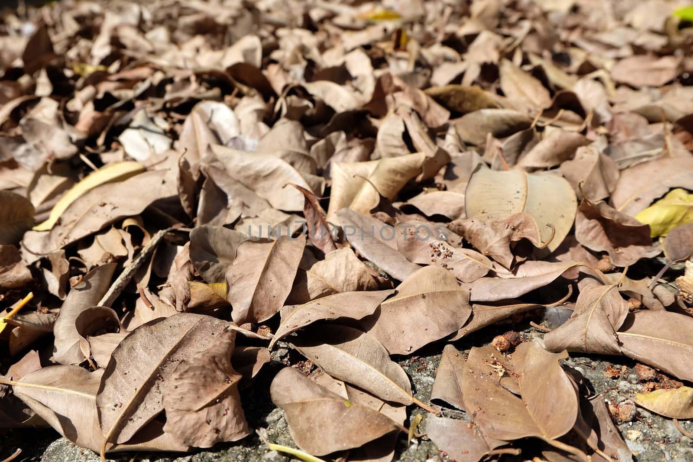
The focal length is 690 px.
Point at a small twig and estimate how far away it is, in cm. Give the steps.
Location: (131, 269)
Endpoints: (102, 305), (170, 226)
Size in pixels = sqrt((170 - 102)^2 + (305 - 226)^2) = 104 px
Real size ≈ 5.4 cm
Distance = focal length * real size / size in pixels = 690 * 5.4 / 104 = 35.8 cm
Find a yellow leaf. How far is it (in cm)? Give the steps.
Location: (89, 185)
Endpoints: (33, 228), (133, 161)
Size in pixels = sqrt((133 - 33)^2 + (228 - 161)^2) = 120 px
Real size ≈ 7.3 cm
Distance = focal length * real size / size in pixels = 690 * 7.3 / 120 = 42.0 cm
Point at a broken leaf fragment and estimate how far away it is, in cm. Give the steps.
Location: (325, 415)
Endpoints: (270, 391), (403, 429)
Size in pixels = sqrt((403 - 270)^2 + (429 - 391)^2) = 138 px
Real size ≈ 5.8 cm
Distance = focal length * real size / size in pixels = 690 * 5.8 / 138 = 29.0 cm
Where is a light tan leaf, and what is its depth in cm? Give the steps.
Location: (357, 361)
Endpoints: (305, 335), (428, 407)
Size in pixels = sqrt((428 - 305)^2 + (407 - 335)^2) = 143 px
Real size ≈ 6.4 cm
Distance = focal length * real size / size in pixels = 690 * 6.4 / 143 = 30.9 cm
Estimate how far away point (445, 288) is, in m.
0.334
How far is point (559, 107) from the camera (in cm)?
48.1
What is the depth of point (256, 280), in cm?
33.2
